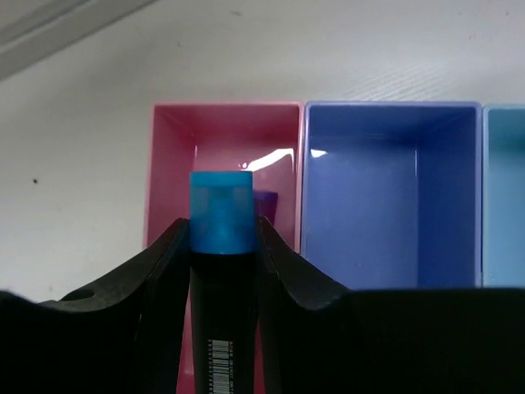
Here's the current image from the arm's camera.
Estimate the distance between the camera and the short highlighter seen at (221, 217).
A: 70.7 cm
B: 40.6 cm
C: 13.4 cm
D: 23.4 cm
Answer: C
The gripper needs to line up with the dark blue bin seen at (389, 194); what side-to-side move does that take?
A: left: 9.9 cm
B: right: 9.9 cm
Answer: B
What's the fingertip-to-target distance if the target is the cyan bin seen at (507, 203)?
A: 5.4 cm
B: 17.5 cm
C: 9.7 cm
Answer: B
